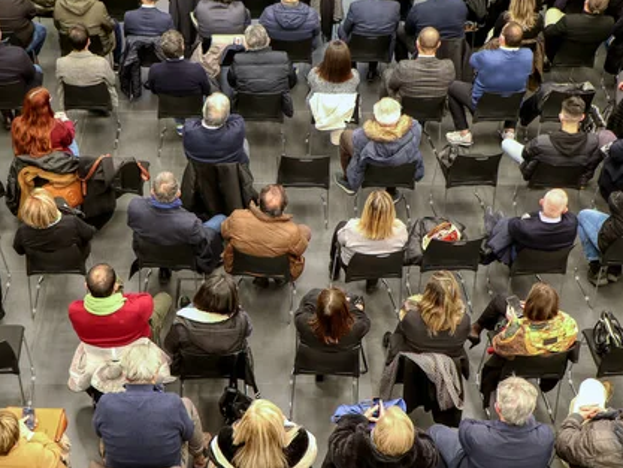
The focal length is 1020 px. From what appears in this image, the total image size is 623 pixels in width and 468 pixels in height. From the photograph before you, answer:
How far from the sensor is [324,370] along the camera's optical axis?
692 cm

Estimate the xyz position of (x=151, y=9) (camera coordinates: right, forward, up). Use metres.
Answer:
(-1.56, 9.90, 2.19)

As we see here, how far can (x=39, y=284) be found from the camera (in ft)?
27.1

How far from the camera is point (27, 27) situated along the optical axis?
10216 mm

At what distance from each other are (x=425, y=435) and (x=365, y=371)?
1.19 meters

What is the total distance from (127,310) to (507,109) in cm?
425

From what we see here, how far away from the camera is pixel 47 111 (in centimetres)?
820

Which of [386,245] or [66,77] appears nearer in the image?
[386,245]

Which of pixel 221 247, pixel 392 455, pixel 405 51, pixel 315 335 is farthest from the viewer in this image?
pixel 405 51

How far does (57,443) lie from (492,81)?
17.8ft

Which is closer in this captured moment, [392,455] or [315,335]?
[392,455]

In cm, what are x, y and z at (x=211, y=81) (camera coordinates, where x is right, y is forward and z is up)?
(-94, 958, 144)

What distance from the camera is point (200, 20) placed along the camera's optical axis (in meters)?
10.0

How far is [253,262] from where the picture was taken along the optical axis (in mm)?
7526

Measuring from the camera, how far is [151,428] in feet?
19.2

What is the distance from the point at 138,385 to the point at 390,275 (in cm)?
242

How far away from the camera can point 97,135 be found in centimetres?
990

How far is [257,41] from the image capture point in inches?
363

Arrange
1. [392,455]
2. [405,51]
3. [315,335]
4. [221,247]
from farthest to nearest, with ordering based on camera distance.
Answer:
[405,51]
[221,247]
[315,335]
[392,455]

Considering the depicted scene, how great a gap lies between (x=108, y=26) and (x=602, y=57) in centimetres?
545

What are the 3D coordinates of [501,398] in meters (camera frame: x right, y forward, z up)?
(1.09, 5.92, -0.95)

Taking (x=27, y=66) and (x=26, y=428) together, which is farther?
(x=27, y=66)

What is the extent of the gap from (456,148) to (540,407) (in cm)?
313
